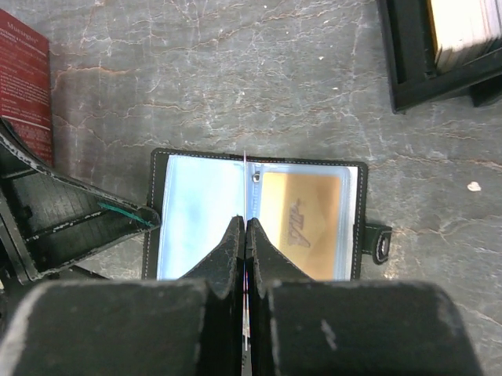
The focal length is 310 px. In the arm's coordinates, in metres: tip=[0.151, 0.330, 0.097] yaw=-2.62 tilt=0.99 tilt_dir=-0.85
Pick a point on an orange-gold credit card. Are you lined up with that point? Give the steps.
Orange-gold credit card: at (300, 204)
Where the gripper would land if it went straight down: (275, 221)
Gap right in the image ≈ 0.018 m
Gap up in the image ≈ 0.013 m
Image right, in the arm's axes = (cos(yaw), sin(yaw)) = (cos(-2.62), sin(-2.62)) = (-0.867, -0.498)
Image up, in the arm's axes = (-sin(yaw), cos(yaw)) = (0.498, -0.867)
Move = gap right × image right + gap up × image up = 0.018 × (-0.867, -0.498) + 0.013 × (0.498, -0.867) = (-0.009, -0.020) m
Goal = tip + move = (0.151, 0.330) + (-0.009, -0.020) = (0.142, 0.310) m
Distance to move = √((-0.009)² + (-0.020)²) = 0.022 m
Lined up (within 0.02 m)? 0.022 ≥ 0.02, so no
